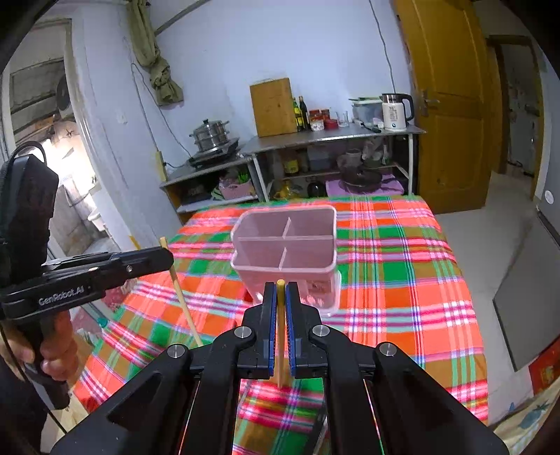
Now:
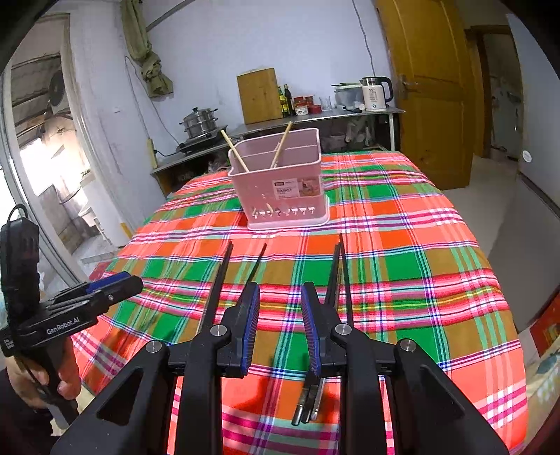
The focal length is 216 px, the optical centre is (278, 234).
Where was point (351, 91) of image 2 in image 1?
[369, 107]
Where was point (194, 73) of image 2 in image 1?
[205, 81]
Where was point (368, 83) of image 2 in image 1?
[389, 100]
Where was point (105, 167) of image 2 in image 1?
[111, 178]
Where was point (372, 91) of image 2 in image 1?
[392, 109]
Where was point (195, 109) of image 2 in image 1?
[205, 121]
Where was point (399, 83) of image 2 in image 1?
[420, 99]
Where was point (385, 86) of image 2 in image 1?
[406, 104]
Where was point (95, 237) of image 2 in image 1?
[105, 239]
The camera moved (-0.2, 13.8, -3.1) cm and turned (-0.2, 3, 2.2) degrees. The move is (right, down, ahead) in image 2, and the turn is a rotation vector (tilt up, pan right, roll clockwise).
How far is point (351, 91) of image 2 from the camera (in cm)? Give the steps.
Same point in image 1: (369, 107)
Lens distortion: too large to triangulate
Depth ≈ 123.4 cm
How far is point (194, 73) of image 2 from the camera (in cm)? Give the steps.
Same point in image 1: (205, 81)
Lens distortion: too large to triangulate
Depth ≈ 134.4 cm
